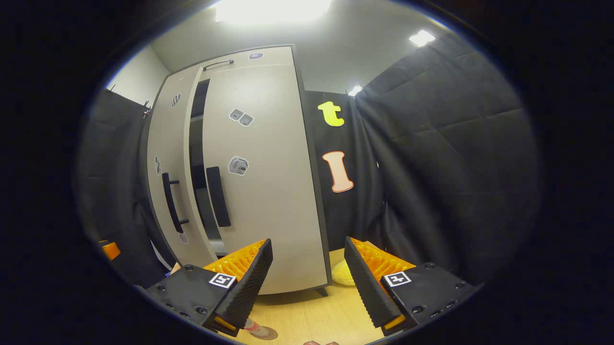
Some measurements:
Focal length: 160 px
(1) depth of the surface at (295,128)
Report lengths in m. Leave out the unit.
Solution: 0.34
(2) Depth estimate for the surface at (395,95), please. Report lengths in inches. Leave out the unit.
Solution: 31
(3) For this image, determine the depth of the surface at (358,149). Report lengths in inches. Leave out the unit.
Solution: 45
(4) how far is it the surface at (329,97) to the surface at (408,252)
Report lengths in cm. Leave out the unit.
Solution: 155
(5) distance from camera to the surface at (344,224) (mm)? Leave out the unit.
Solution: 973
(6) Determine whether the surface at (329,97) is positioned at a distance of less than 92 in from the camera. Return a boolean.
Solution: true
